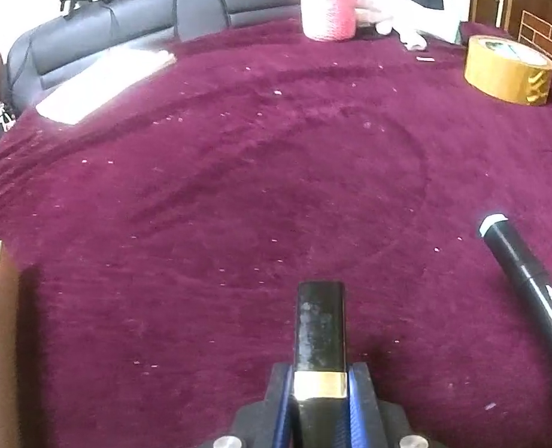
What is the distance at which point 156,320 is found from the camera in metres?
0.19

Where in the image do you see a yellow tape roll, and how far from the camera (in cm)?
(507, 69), 31.7 cm

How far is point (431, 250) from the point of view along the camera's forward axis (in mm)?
204

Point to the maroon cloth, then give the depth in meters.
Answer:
(261, 186), 0.264 meters

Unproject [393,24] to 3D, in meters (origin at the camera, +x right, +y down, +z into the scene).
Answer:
(0.168, -0.316, 0.490)

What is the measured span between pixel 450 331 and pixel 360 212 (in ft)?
0.32

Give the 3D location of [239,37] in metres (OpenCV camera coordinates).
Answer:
(-0.067, -0.306, 0.545)

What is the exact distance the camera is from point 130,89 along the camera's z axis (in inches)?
18.27

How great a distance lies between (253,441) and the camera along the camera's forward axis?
0.247ft

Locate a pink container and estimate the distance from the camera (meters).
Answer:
(329, 3), 0.451 meters

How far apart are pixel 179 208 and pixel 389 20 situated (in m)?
0.45

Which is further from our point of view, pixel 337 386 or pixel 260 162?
pixel 260 162

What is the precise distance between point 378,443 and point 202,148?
0.934 ft

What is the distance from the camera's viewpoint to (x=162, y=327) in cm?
19.0

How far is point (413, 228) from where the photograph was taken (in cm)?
21.8

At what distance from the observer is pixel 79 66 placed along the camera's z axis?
121.8 centimetres

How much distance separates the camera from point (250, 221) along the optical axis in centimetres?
23.9

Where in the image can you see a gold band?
(321, 386)

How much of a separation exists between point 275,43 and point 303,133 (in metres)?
0.27

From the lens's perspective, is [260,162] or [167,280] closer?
[167,280]

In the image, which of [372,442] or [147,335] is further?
[147,335]
